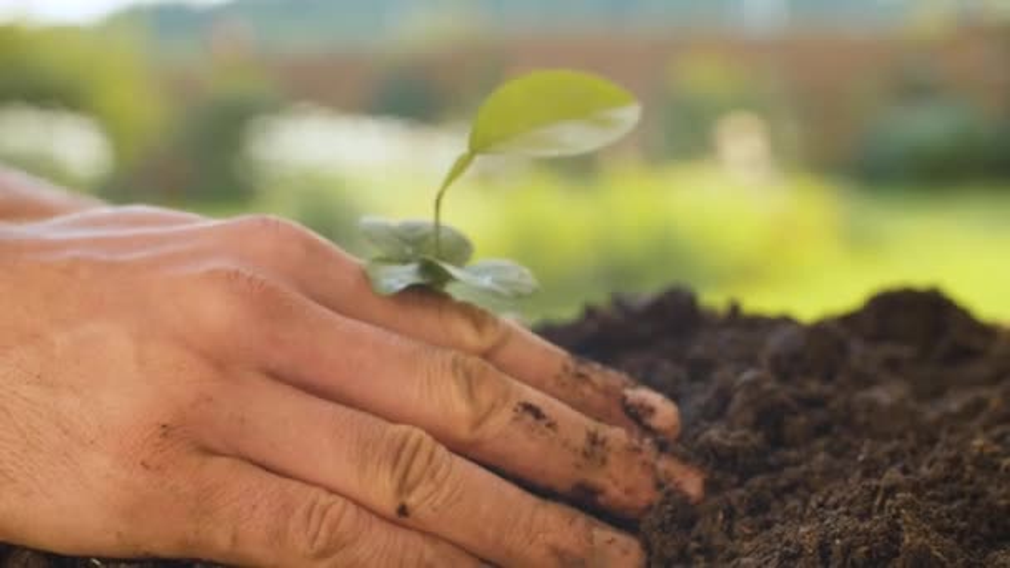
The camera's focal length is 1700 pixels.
> How far back from the lens is point (741, 422)?
32.4 cm
> The plant stem — depth?
31.8 cm
> How far into the scene is the green leaf at pixel (554, 115), counting from the camera?
32.1 cm
> what is distance of point (120, 379) to the camera
29.0 cm
> How far is point (181, 477) from where the picture was taken?
28.7 cm
